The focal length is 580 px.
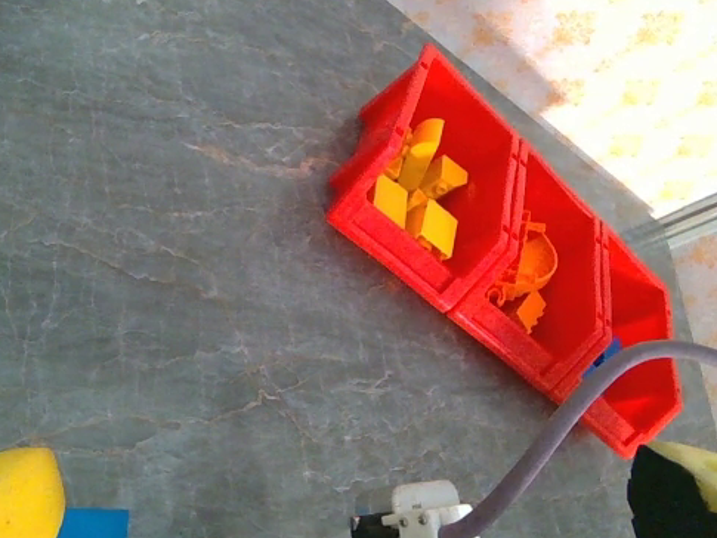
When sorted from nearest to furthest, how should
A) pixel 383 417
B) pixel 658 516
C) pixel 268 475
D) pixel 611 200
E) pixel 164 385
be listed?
pixel 658 516 → pixel 164 385 → pixel 268 475 → pixel 383 417 → pixel 611 200

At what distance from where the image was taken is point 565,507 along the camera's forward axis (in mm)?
490

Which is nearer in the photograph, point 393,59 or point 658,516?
point 658,516

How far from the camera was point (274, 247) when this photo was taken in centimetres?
38.9

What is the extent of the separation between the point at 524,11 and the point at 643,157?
0.320 meters

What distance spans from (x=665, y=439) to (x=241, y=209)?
1.803 ft

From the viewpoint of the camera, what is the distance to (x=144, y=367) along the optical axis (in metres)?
0.301

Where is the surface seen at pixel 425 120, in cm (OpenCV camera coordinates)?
(5.8, -12.9, 50.7)

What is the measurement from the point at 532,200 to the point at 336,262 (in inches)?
8.96

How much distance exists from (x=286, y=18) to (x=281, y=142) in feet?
0.446

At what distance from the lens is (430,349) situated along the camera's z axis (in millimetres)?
454

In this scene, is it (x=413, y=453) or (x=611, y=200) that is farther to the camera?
(x=611, y=200)

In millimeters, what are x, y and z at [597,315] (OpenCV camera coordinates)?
(196, 38, 483)

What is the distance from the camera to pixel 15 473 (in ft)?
0.274

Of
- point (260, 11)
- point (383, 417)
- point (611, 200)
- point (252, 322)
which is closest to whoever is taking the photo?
point (252, 322)

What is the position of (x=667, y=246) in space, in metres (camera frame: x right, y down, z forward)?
(0.477, -0.036, 0.913)

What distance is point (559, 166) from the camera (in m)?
0.752

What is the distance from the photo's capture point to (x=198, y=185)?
1.204 feet

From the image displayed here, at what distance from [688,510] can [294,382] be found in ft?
0.972

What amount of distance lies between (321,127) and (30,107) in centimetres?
21.9

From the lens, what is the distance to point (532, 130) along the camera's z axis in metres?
0.741

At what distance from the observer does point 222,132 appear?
396mm

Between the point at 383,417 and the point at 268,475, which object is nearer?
the point at 268,475
